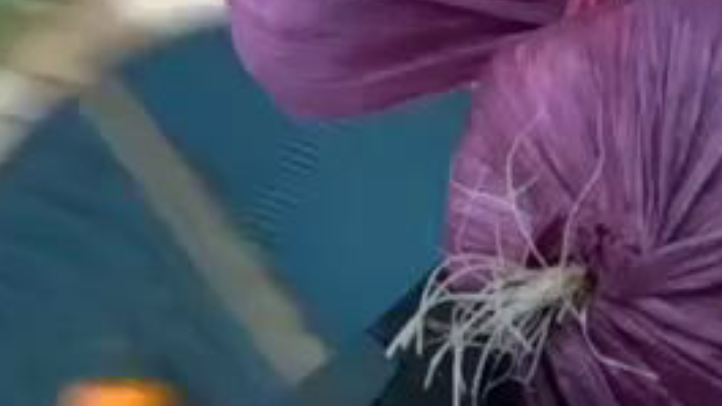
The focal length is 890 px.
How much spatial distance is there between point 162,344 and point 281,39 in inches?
14.64

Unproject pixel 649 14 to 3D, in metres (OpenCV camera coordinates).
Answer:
(0.026, -0.017, 0.077)

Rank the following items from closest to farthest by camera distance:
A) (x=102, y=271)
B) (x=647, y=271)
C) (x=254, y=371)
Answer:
(x=647, y=271) → (x=254, y=371) → (x=102, y=271)

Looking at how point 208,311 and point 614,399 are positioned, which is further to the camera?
point 208,311

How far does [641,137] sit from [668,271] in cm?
1.2

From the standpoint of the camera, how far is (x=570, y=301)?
0.081 metres

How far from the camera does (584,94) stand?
8.0 centimetres

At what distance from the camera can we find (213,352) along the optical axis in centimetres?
45.7

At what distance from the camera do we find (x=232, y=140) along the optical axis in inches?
18.96

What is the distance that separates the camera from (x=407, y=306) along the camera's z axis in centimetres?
8.2

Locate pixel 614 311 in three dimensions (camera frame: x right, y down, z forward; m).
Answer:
(0.023, 0.010, 0.079)

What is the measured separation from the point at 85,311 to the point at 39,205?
0.069 metres

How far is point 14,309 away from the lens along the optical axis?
20.00 inches

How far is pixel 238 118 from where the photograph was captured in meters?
0.483

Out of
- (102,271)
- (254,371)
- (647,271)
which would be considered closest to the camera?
(647,271)

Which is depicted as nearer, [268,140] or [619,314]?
[619,314]

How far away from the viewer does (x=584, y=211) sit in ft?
0.263

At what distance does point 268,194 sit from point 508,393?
38.4cm

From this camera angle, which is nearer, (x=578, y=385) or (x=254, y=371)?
(x=578, y=385)

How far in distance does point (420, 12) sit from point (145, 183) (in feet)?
1.316

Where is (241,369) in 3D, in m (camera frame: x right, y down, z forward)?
(-0.053, 0.077, 0.449)

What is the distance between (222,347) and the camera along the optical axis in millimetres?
456

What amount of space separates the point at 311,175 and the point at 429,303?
0.379m
